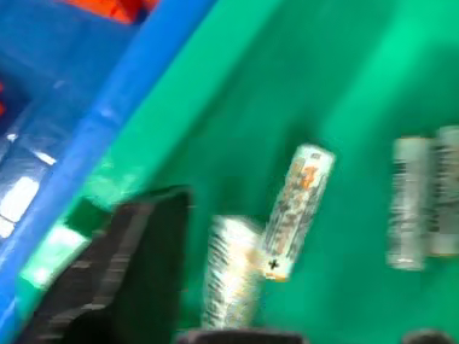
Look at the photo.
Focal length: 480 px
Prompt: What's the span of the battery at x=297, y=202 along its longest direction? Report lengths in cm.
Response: roughly 5.1cm

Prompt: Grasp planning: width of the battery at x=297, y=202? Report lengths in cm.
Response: roughly 1.5cm

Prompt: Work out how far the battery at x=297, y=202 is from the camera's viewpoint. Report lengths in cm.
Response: roughly 17.3cm

